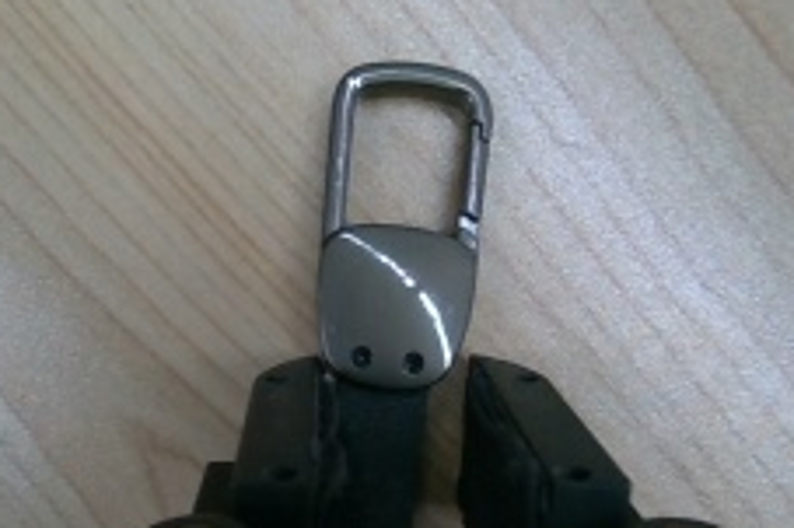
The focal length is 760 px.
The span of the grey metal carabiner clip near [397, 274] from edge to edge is 2.0 centimetres.
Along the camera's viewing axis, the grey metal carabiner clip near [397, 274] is 9.9 centimetres out.
